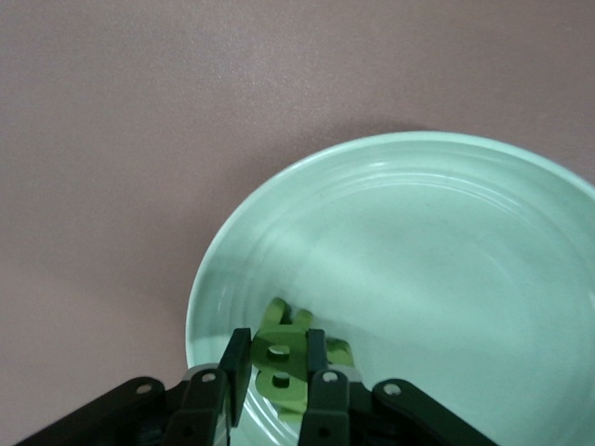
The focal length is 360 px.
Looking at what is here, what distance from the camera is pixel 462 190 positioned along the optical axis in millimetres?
152

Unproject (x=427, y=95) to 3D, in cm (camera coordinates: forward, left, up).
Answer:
(15.3, -5.4, 5.6)

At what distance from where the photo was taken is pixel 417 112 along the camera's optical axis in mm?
155

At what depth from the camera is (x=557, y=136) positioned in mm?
148

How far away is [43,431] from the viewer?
0.300 ft

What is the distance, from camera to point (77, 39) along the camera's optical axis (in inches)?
6.82

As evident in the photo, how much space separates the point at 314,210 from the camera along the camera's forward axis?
0.164m

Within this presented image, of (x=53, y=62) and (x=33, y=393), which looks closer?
(x=53, y=62)

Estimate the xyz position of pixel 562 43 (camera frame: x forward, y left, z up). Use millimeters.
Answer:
(141, -104, 73)

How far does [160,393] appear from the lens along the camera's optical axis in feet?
0.359

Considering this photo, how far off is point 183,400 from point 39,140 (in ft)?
0.542

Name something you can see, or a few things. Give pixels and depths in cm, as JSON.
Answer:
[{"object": "green letter", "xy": [282, 365], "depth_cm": 14.6}]

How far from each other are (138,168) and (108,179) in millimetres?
19

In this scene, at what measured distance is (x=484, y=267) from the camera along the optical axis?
160 mm

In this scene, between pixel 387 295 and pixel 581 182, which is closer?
pixel 581 182

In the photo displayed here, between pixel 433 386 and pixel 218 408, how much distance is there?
123 mm

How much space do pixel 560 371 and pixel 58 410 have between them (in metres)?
0.284

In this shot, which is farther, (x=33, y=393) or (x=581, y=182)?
(x=33, y=393)
